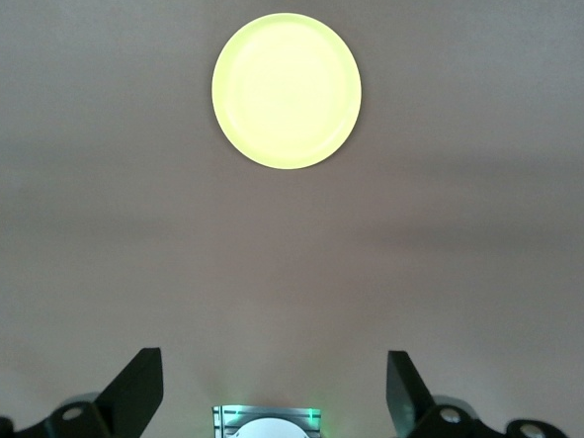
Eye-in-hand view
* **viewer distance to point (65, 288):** 606 millimetres
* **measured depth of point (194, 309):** 610 millimetres
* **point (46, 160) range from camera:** 533 millimetres
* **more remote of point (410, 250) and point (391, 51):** Point (410, 250)
